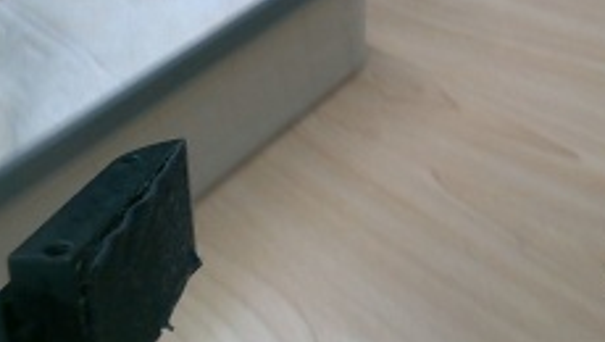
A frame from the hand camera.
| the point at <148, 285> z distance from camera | 81 millimetres |
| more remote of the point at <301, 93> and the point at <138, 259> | The point at <301, 93> |
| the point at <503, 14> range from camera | 374 millimetres |
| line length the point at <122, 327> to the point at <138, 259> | 9 millimetres |
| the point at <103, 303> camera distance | 70 millimetres |
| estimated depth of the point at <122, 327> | 74 millimetres |
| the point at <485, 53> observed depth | 348 millimetres |
